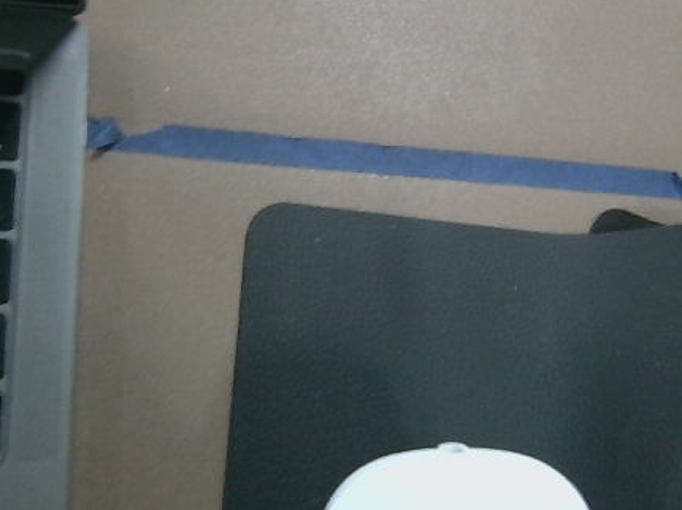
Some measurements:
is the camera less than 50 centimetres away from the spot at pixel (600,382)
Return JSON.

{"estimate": true}

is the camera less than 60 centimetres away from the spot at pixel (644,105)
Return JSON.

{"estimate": true}

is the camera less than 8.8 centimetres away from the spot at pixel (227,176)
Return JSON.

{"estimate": false}

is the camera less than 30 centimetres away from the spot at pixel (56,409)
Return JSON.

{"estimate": true}

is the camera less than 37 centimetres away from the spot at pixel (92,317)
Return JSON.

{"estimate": true}

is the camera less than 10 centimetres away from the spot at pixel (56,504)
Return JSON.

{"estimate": false}

